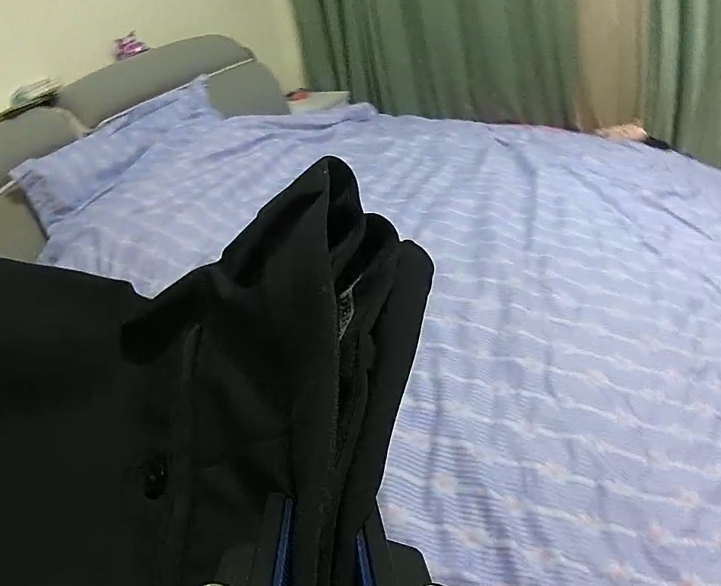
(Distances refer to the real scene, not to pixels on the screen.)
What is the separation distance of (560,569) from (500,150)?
43.58 inches

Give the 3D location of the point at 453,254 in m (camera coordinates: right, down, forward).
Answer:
(0.159, -0.068, 0.794)

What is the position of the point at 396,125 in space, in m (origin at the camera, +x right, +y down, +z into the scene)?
(0.126, -0.561, 1.499)

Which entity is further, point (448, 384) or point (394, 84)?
point (394, 84)

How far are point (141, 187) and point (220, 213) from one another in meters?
0.216

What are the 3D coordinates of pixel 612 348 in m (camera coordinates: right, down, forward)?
(0.357, 0.063, 0.593)

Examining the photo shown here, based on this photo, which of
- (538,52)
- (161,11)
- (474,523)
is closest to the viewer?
(474,523)

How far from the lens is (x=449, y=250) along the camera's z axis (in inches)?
31.72

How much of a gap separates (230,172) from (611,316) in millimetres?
847

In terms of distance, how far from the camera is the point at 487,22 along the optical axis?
6.307 feet

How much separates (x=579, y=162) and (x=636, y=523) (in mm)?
1009

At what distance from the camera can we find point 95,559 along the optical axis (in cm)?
11.8

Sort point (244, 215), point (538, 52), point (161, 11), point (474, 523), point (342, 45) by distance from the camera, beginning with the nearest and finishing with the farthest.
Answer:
1. point (474, 523)
2. point (244, 215)
3. point (161, 11)
4. point (538, 52)
5. point (342, 45)

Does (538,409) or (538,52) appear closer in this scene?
(538,409)

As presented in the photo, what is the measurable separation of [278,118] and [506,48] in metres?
1.312

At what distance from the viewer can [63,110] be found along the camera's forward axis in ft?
3.496

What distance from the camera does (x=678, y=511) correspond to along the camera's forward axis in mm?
389

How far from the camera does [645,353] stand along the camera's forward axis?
22.85 inches

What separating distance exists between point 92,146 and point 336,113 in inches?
32.88

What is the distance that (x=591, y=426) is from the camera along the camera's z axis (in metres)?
0.497

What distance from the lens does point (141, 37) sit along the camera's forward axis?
4.835 ft

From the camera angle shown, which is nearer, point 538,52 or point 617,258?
point 617,258

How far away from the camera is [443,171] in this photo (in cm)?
111.1
